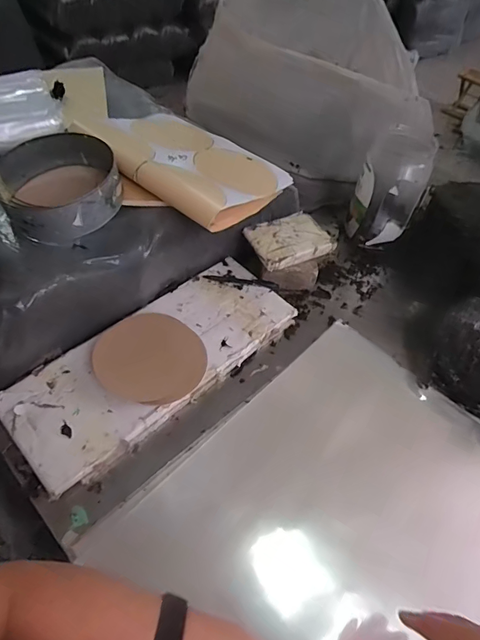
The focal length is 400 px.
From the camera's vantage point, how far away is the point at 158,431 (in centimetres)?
56.7

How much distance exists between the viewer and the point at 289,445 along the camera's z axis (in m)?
0.552

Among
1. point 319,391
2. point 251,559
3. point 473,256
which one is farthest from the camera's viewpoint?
point 473,256

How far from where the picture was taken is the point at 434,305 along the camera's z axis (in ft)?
2.356

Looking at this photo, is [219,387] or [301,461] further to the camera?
[219,387]

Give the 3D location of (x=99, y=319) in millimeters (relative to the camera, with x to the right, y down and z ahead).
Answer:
(-223, -1, 640)

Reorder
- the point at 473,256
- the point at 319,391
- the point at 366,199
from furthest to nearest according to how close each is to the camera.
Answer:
the point at 366,199 → the point at 473,256 → the point at 319,391

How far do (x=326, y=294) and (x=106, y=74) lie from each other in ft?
2.613

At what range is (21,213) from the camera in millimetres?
564

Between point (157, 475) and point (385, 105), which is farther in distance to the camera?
point (385, 105)

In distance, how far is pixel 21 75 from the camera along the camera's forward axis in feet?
2.563

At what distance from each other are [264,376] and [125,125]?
1.742 ft

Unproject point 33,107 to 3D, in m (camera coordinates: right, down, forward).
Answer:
(-0.371, -0.382, 0.726)

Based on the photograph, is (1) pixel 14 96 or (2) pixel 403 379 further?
(1) pixel 14 96

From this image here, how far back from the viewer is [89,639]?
285mm

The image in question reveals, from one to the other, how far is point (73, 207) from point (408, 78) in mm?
1025

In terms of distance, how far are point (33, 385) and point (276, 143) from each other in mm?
669

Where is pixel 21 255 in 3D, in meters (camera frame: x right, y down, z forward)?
(-0.317, -0.093, 0.586)

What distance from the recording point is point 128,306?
0.659 meters

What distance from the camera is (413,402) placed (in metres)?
0.617

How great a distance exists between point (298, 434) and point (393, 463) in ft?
0.459

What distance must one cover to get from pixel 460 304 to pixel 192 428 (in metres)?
0.487

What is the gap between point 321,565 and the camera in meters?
0.495
